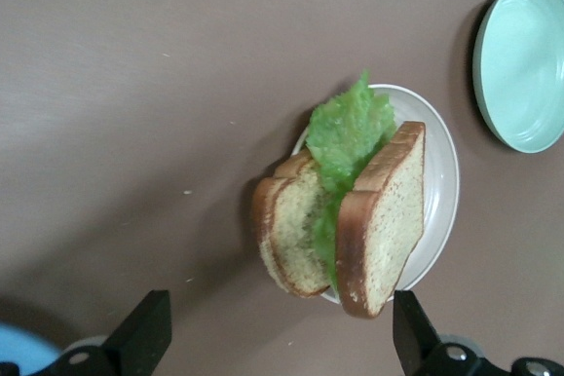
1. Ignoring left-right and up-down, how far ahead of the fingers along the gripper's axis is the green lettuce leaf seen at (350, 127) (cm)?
The green lettuce leaf seen at (350, 127): 12.1 cm.
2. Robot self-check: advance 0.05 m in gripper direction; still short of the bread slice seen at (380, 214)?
Yep.
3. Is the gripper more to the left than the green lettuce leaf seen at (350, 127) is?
Yep.
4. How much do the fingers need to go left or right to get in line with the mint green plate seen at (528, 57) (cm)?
About 27.4 cm to the right, I think.
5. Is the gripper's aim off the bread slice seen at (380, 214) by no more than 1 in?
Nope.
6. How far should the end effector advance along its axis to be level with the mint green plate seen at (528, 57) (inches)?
About 11.8 in, forward only.
